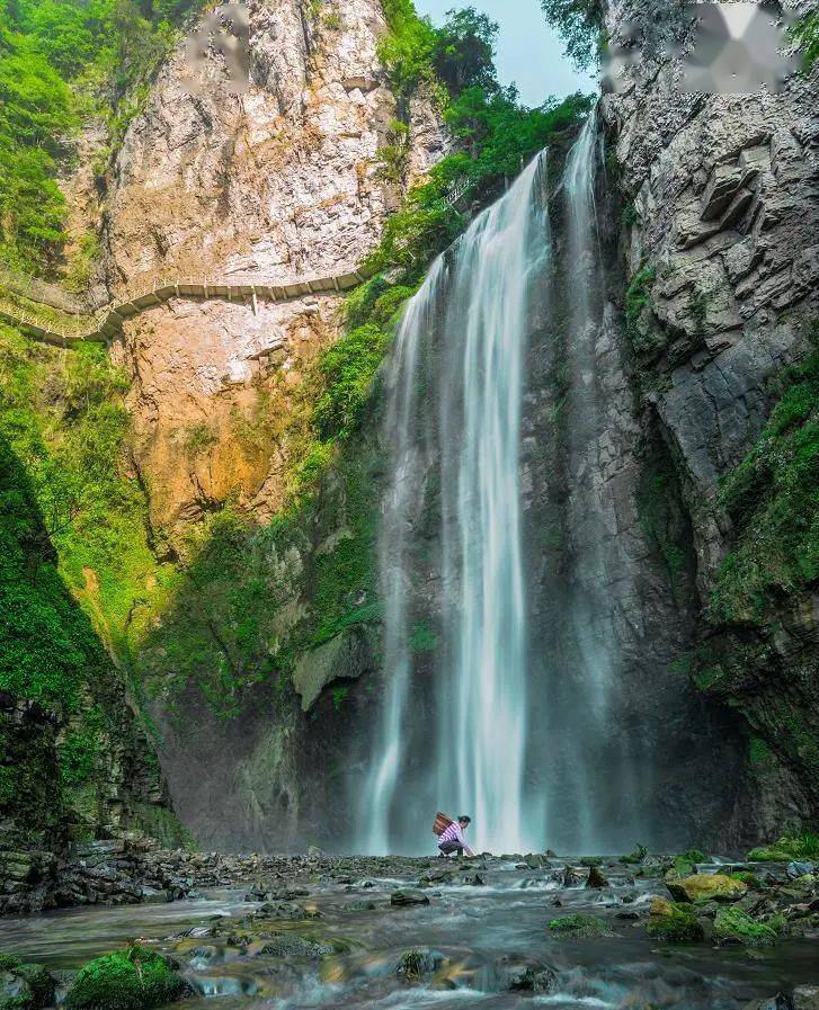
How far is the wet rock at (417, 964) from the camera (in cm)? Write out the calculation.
Endpoints: (396, 964), (442, 964)
True size: about 30.0 cm
Size in pixels = 442 - 396 = 46 px
Focal length: about 670 px
Distance from the camera = focal length * true size / size in pixels = 670 * 30.0 / 46 = 437.0 cm
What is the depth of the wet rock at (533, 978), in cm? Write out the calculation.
Endpoints: (504, 979), (556, 979)
True size: about 31.3 cm
Size in pixels = 556 - 504 = 52 px
Distance from the camera = focal length * true size / size in pixels = 670 * 31.3 / 52 = 403.3 cm
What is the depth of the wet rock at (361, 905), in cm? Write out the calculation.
Endpoints: (343, 907), (376, 905)
True size: about 32.6 cm
Size in pixels = sqrt((376 - 343)^2 + (907 - 905)^2) = 33 px
Distance from the camera = focal length * true size / size in pixels = 670 * 32.6 / 33 = 661.9 cm
